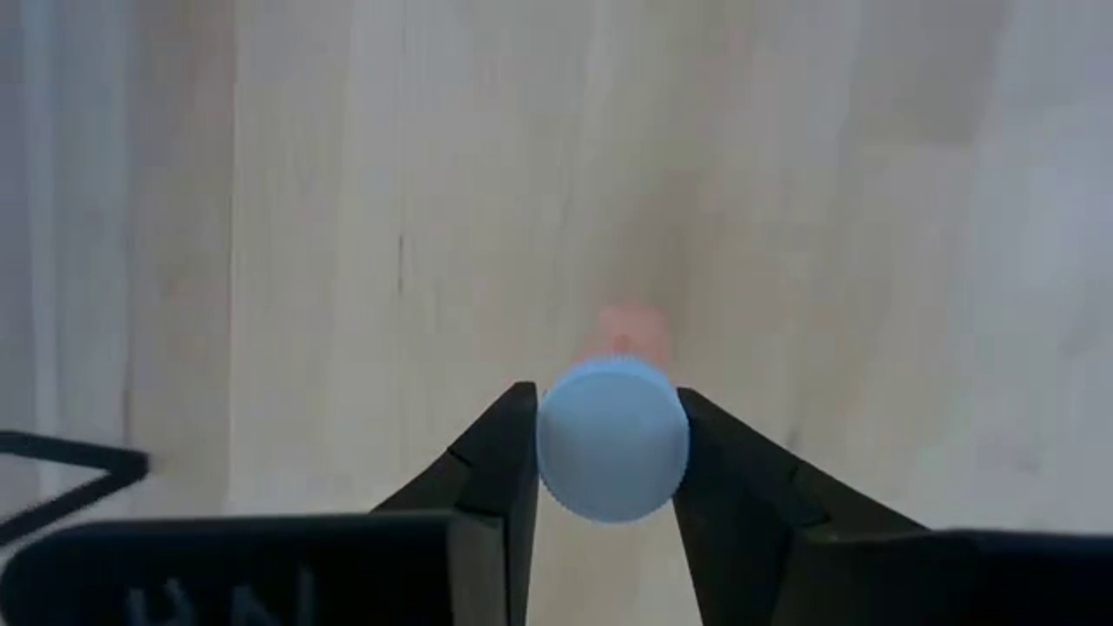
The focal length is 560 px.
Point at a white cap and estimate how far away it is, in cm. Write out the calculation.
Position in the image: (607, 440)
Edges: (613, 357), (613, 522)
Span in pixels = 522 - 357 = 165 px
Real span ≈ 2.7 cm
Distance from the camera = focal length * real span / span in pixels = 560 * 2.7 / 165 = 9.2 cm
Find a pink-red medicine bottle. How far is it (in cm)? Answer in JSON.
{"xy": [630, 327], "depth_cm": 22.3}
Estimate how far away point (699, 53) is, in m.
0.20
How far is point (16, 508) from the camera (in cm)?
26.9
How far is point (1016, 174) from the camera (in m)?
0.20
